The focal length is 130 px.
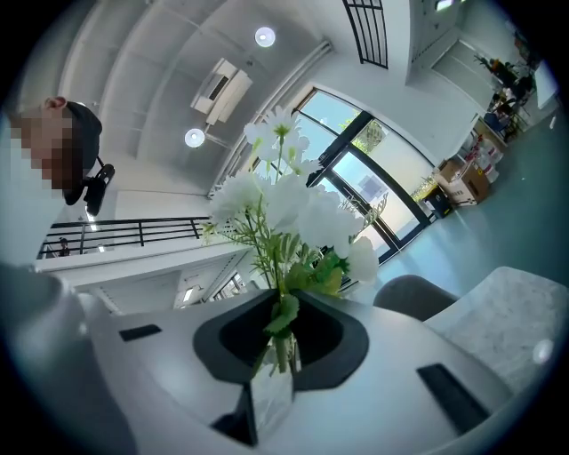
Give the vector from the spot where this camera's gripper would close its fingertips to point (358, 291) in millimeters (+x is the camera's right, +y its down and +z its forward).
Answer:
(1433, 1249, 2153)

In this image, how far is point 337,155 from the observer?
2.920 m

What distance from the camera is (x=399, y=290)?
47.0 centimetres

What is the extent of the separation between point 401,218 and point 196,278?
19.395 ft

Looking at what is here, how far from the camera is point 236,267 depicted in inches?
179.87

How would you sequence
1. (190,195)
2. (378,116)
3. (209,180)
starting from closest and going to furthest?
(378,116), (190,195), (209,180)

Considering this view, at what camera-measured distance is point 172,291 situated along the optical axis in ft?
10.546

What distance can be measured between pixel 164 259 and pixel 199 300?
5.520 metres

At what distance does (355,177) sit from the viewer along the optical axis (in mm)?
2780

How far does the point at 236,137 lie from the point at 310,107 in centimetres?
264.0

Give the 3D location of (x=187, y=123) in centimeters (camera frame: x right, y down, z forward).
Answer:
(-294.1, -306.2, 293.9)

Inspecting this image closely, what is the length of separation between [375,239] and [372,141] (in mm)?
2237

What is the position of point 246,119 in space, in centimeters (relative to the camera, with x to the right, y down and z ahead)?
(-129.7, -357.7, 380.7)

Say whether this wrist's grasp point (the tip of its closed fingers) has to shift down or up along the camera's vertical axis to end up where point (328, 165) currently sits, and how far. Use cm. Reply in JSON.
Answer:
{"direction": "up", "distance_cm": 149.4}

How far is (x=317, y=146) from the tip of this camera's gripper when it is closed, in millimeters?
3799

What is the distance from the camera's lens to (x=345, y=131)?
2712mm

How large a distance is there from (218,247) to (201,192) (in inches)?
99.34

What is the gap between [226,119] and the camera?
10.170 ft

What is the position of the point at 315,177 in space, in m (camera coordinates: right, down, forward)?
(0.761, -1.197, 3.249)

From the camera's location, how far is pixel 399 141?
2163 mm

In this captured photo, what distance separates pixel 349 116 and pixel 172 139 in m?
5.116

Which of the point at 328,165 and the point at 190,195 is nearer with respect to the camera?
the point at 328,165

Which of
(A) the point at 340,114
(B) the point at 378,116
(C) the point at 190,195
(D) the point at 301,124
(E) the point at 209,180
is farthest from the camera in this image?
(E) the point at 209,180

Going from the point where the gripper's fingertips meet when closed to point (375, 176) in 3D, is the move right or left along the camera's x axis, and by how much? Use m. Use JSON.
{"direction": "right", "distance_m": 1.999}

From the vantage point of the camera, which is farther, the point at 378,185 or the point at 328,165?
the point at 328,165

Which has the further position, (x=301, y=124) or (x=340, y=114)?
(x=301, y=124)

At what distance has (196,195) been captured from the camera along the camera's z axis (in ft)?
13.774
